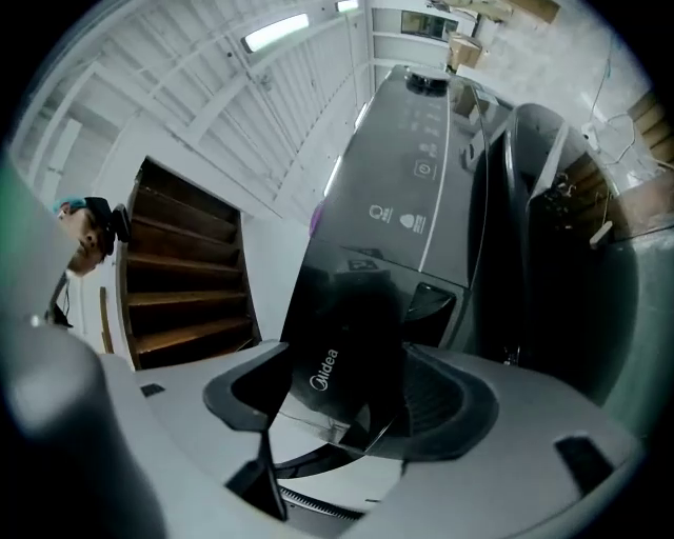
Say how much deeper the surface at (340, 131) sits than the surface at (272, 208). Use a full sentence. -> Taking the surface at (272, 208) as the reference, the surface at (340, 131) is farther away by 1.33 m.
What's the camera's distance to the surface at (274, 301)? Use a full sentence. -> Along the camera's viewing axis, the surface at (274, 301) is 1.62 m out.
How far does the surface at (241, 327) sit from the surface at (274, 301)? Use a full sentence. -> The actual distance between the surface at (274, 301) and the surface at (241, 327) is close to 0.43 m.
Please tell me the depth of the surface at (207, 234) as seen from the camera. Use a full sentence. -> Looking through the camera, the surface at (207, 234) is about 1.32 m away.
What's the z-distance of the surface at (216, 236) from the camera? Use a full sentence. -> Relative to the camera, the surface at (216, 236) sits at a depth of 1.43 m.
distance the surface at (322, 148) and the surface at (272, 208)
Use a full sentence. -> The surface at (322, 148) and the surface at (272, 208) sit about 2.16 m from each other.
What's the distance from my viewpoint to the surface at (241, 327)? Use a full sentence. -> By my estimate, the surface at (241, 327) is 1.41 m from the camera.
